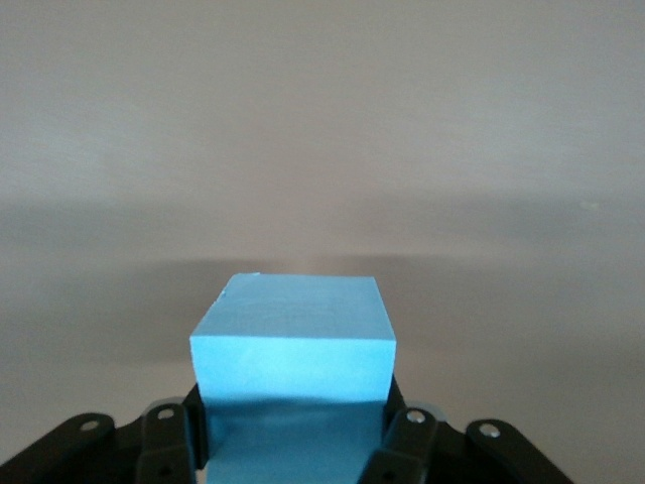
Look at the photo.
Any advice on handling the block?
Squeeze gently from both sides
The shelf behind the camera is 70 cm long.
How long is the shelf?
70 cm
Now determine: pixel (290, 174) or the sky-blue block at (292, 342), which is farther from the camera?
pixel (290, 174)
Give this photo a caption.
Light-blue block between black gripper fingers
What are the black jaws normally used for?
They are used for grasping and holding objects.
